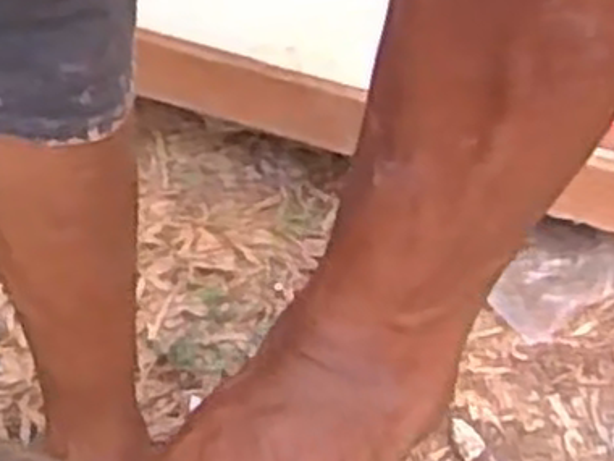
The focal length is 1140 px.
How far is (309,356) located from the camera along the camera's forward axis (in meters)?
0.323

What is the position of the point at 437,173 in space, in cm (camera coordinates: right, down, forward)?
(3.2, -1.4, 27.8)

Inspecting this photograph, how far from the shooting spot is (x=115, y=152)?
1.774 ft

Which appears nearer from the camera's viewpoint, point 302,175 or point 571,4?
point 571,4

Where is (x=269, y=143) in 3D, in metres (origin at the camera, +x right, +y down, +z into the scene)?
(-0.029, -0.067, 0.897)

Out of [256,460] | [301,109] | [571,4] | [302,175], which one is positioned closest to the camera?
[571,4]

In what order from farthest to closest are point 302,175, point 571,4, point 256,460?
point 302,175
point 256,460
point 571,4

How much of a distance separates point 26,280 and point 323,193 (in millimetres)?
362

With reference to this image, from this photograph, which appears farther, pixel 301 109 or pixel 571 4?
pixel 301 109

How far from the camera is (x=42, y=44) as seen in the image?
0.453 m

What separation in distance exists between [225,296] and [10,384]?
0.517 ft

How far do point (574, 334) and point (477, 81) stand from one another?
53.1 cm

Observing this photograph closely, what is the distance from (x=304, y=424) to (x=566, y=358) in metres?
0.464

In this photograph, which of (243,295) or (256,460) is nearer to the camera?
(256,460)

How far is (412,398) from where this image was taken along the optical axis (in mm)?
331

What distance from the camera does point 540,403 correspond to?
28.60 inches

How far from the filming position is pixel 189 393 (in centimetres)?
75.3

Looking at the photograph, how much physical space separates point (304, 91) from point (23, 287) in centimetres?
30.0

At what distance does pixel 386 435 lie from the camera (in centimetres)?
32.8

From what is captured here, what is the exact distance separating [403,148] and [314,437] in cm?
8.6

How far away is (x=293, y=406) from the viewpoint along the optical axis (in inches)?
12.48

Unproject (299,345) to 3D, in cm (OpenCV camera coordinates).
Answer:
(-0.2, 3.3, 32.5)

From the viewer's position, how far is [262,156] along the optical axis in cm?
89.4
